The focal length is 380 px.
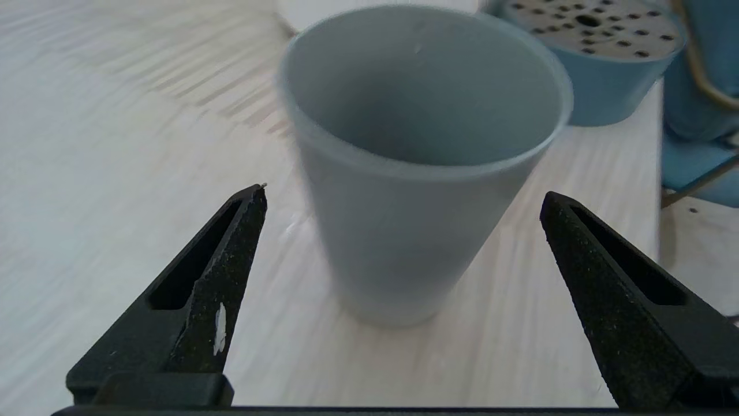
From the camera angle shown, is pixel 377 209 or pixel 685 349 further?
pixel 377 209

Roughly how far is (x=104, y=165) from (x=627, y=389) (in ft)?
0.880

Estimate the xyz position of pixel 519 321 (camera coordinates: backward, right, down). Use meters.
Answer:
(-0.169, 0.069, 0.047)

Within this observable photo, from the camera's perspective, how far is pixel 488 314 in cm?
17.1

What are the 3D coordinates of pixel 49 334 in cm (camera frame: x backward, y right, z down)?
(-15.9, -13.3, 4.9)

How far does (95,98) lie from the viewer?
27.0 centimetres

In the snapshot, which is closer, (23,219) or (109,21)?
(23,219)

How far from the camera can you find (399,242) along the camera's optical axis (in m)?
0.108

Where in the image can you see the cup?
(416, 173)

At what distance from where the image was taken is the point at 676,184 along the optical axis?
76.1 cm

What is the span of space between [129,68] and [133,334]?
0.993 ft

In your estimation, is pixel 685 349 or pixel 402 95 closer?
pixel 685 349

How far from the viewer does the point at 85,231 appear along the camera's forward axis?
0.636 ft

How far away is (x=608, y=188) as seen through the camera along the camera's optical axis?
23.0cm

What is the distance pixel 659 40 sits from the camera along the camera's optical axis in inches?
9.89

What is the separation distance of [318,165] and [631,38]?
0.273 metres

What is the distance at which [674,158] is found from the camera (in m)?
0.755

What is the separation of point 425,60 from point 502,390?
5.12 inches
